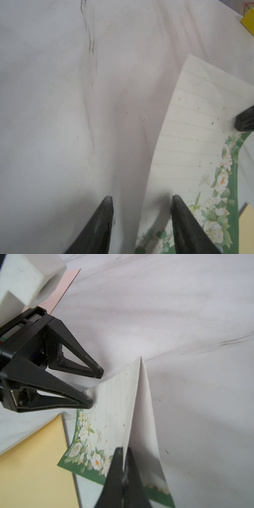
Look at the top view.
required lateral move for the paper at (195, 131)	right
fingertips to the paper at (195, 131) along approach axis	2.4 cm
